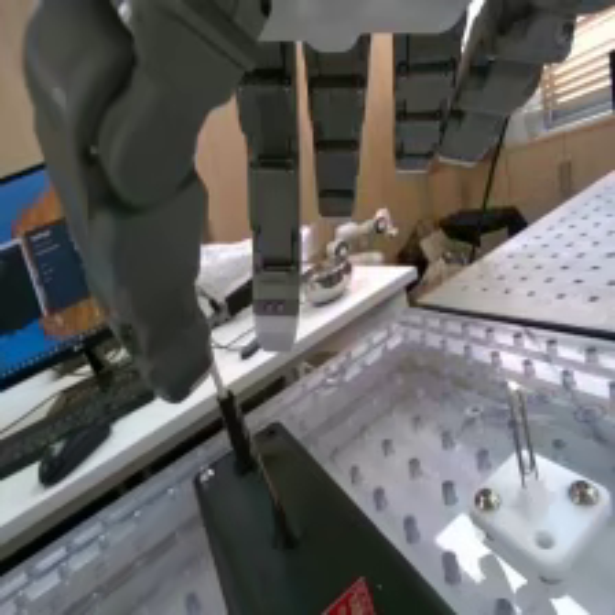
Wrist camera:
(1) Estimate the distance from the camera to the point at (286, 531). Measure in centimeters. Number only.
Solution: 18.0
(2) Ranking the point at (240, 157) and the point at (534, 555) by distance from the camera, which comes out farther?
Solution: point at (240, 157)
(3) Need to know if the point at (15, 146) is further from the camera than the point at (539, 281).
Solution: yes
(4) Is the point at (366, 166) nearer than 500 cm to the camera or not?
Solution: yes
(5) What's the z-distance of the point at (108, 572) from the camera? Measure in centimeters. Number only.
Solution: 23.0
